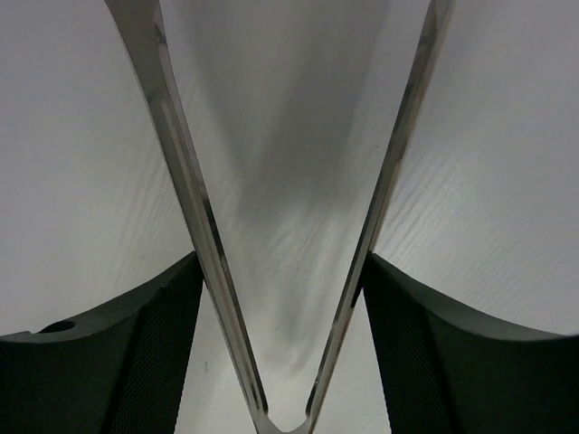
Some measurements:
Question: Quick sanity check: the point at (113, 193) more than 7 cm out from the camera? Return a boolean.
Answer: True

Question: Compute the depth of the point at (23, 96) in camera coordinates. Report lengths in centimetres. Roughly is fine.
Answer: That's 15 cm.

Question: Find the depth of the point at (564, 302). Report lengths in centimetres. Roughly is fine.
Answer: 18 cm from the camera.

Question: Pick the farther one: the point at (284, 372) or the point at (340, 170).
Answer: The more distant is the point at (284, 372).

Question: What depth would a depth sensor at the camera report for the point at (295, 398)? Report lengths in centimetres. Roughly is fine.
Answer: Roughly 23 cm.

Question: Depth reading at the point at (279, 359)? Report lengths in centimetres. Roughly is fine.
Answer: Roughly 21 cm from the viewpoint.

Question: The point at (340, 170) and the point at (113, 193): distance? Report lengths in centimetres. Roughly is fine.
Answer: Straight line: 11 cm.

